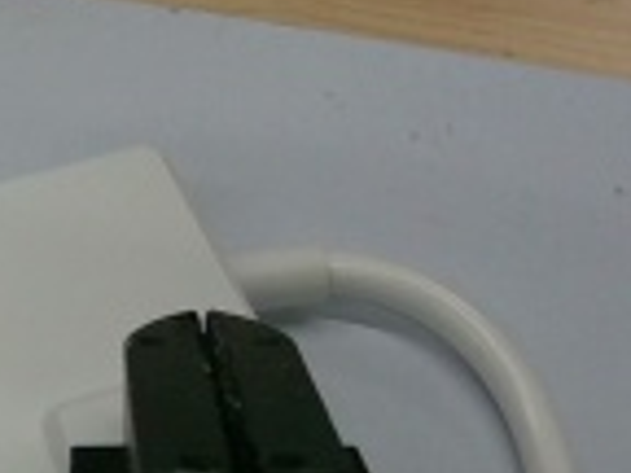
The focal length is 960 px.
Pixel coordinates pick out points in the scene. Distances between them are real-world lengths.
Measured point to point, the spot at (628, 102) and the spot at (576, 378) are 73 millimetres apart.
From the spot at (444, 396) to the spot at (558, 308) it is 29 millimetres.
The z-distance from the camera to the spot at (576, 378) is 167 millimetres.
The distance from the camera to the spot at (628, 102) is 215 millimetres.
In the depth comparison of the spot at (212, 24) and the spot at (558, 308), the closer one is the spot at (558, 308).
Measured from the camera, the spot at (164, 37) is 211 millimetres away.
